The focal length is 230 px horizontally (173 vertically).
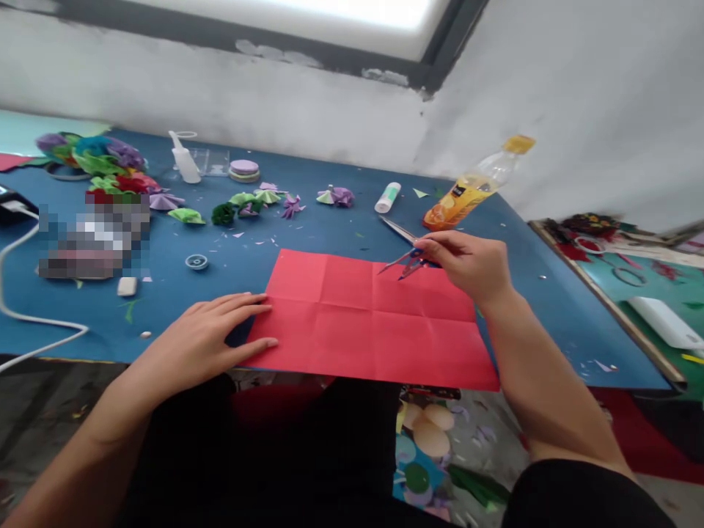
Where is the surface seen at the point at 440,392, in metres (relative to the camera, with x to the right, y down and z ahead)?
(0.361, 0.711, 1.035)

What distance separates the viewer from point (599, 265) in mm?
809

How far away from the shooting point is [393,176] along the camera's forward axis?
58.6 centimetres

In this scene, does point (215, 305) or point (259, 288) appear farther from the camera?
point (259, 288)

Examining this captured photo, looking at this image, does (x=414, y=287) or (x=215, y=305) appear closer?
(x=215, y=305)

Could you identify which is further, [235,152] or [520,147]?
[235,152]

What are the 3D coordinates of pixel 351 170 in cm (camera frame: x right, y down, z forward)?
(-0.3, -30.4, 57.2)

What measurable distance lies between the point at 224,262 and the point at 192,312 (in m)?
0.111

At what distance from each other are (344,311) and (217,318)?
15.6 centimetres

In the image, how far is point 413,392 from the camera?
1.041m

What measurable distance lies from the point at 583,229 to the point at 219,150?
3.976ft

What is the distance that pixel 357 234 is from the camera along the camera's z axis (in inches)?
16.28

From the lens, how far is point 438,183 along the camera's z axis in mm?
619

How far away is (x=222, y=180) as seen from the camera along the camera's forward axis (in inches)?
16.90

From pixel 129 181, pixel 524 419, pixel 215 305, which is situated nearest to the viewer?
pixel 215 305

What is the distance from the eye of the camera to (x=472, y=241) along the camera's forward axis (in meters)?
0.251

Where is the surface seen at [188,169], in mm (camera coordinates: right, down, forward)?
(-293, -223, 378)

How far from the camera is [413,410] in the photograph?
0.917 m

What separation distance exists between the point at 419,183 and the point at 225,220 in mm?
475

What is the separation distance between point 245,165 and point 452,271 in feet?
1.428

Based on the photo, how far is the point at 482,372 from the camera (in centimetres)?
28.9

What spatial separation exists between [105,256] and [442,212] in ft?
1.717

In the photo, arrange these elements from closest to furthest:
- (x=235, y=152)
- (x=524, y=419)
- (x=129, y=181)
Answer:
(x=524, y=419) → (x=129, y=181) → (x=235, y=152)
